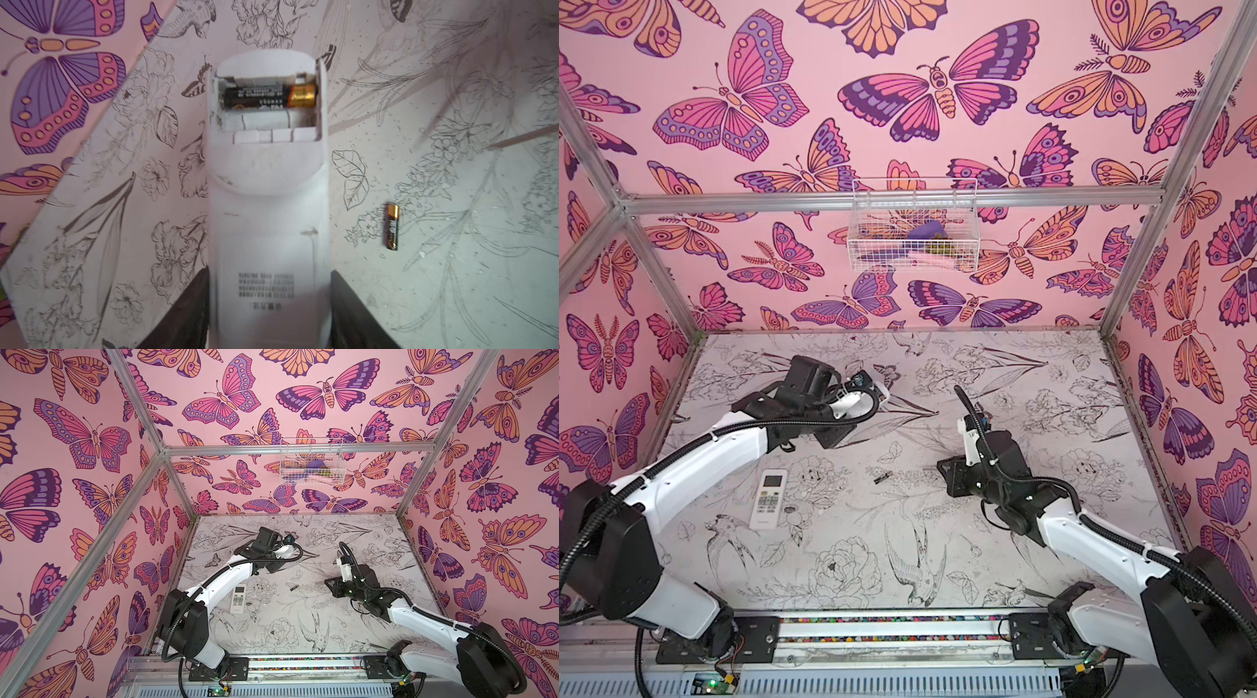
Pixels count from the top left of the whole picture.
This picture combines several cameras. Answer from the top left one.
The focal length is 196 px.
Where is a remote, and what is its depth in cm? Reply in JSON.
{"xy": [266, 211], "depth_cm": 8.5}
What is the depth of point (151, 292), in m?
0.280
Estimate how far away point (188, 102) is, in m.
0.304
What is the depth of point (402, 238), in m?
0.205
